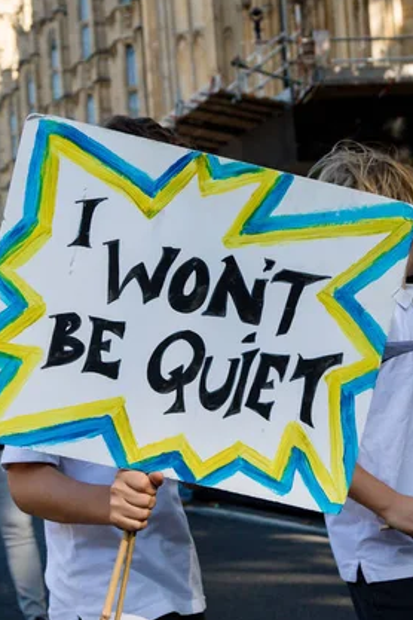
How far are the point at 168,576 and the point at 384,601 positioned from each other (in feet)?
1.69

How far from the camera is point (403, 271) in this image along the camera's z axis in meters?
2.80

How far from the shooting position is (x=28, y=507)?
2.84m

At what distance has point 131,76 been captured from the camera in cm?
3890

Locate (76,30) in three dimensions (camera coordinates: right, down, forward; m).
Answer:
(-3.72, -7.99, 43.64)

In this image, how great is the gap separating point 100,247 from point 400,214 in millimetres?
559

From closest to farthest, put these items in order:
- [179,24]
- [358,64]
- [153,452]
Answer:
[153,452]
[358,64]
[179,24]

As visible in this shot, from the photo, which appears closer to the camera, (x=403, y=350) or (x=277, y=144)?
(x=403, y=350)

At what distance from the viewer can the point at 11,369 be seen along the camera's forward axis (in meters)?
2.71

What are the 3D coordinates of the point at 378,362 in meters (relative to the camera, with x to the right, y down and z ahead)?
(0.31, 0.09, 2.78)

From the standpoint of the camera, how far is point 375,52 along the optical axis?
19.0 meters

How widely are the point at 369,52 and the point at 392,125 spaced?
1.52 meters

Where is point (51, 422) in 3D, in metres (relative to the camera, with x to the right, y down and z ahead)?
(-0.27, 0.20, 2.69)

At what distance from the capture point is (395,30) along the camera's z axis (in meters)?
19.3

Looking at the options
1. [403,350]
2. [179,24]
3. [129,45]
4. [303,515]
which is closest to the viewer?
[403,350]

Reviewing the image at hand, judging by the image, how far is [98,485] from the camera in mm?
2775

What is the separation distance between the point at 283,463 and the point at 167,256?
1.40 feet

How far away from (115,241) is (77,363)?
9.1 inches

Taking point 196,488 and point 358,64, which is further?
point 358,64

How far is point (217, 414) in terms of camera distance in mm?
2741

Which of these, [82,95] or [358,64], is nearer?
[358,64]

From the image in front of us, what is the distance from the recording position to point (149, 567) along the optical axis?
2888 mm

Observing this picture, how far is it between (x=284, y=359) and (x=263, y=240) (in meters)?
0.22
